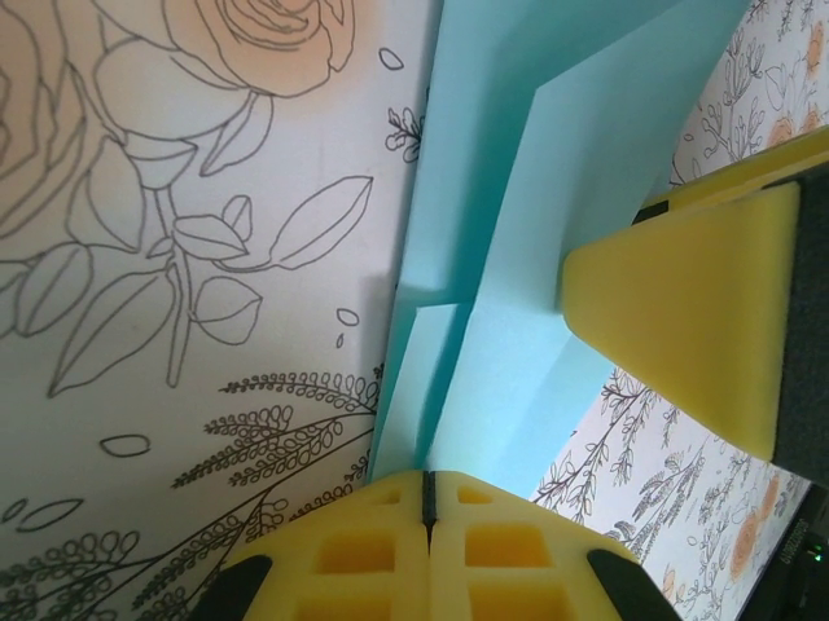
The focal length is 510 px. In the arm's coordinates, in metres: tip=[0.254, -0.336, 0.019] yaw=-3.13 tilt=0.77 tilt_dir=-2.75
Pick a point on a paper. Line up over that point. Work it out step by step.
Paper: at (612, 109)
Spot straight below the gripper: (414, 487)
Error right in the picture ≈ 0.039 m
Error up in the picture ≈ 0.071 m
Picture right, in the arm's axes = (cos(yaw), sin(yaw)) = (cos(-3.13), sin(-3.13)) = (-1.000, -0.012)
Picture up, in the arm's axes = (-sin(yaw), cos(yaw)) = (0.012, -1.000)
Move = error right × picture right + error up × picture up = 0.039 × (-1.000, -0.012) + 0.071 × (0.012, -1.000) = (-0.038, -0.071) m
Goal = tip + move = (0.254, -0.336) + (-0.038, -0.071) = (0.216, -0.407) m
Length of the move = √((-0.038)² + (-0.071)²) = 0.081 m
Lined up to begin with (within 0.02 m)? 0.081 ≥ 0.02, so no
